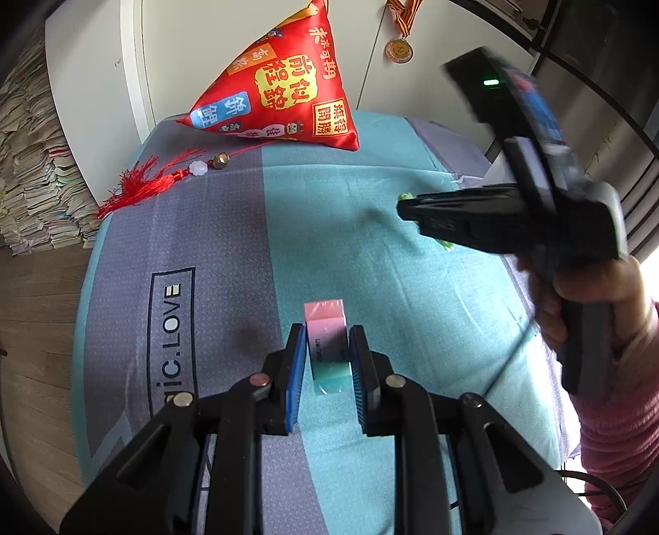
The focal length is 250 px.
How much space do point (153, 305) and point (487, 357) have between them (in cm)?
27.2

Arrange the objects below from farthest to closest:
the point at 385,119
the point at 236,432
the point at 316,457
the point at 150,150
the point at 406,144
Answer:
the point at 385,119
the point at 406,144
the point at 150,150
the point at 316,457
the point at 236,432

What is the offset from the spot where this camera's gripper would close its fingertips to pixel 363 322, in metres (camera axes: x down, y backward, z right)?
(0.004, -0.049, 0.024)

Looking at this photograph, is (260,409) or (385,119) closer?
(260,409)

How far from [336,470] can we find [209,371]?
0.104 metres

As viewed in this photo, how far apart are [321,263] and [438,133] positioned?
369 millimetres

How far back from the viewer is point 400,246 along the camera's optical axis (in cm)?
22.5

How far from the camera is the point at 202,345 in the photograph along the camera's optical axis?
0.485 feet

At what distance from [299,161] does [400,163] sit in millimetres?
131

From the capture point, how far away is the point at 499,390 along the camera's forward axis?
0.164m

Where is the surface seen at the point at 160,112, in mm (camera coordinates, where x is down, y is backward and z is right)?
(-373, -412, -407)

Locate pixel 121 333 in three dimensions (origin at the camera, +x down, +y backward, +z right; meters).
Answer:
(0.048, -0.134, -0.154)

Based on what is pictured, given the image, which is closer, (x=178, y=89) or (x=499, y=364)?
(x=499, y=364)

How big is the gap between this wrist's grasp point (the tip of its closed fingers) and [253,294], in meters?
0.073

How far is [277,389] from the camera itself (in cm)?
7.3

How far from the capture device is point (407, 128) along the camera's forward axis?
36.6cm

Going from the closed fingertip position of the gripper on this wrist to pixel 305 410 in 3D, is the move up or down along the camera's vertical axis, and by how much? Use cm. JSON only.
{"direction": "down", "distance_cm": 5.4}

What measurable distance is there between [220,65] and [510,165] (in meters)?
0.576

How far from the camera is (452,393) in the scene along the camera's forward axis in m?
0.160

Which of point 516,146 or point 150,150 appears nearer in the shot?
point 516,146

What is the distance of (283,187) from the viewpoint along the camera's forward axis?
235 mm

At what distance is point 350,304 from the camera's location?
0.610 ft

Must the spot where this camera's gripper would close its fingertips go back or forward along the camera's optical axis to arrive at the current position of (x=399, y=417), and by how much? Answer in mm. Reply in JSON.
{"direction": "back", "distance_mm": 67}

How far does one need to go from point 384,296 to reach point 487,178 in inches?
7.07

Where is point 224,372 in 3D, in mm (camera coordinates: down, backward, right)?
(67, -143, -69)

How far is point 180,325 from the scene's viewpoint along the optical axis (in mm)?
151

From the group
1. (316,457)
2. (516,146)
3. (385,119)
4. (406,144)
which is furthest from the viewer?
(385,119)
